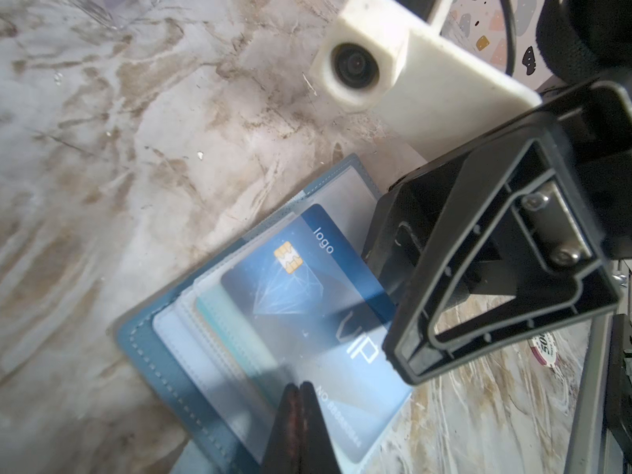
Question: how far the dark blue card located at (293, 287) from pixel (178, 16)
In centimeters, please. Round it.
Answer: 16 centimeters

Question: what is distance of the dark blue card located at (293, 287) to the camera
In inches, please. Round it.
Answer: 4 inches

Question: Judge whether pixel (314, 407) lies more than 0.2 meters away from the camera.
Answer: No

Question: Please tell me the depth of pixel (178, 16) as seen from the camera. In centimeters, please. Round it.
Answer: 15 centimeters

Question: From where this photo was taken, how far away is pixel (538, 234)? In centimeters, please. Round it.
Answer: 10 centimeters

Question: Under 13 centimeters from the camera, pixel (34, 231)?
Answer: Yes

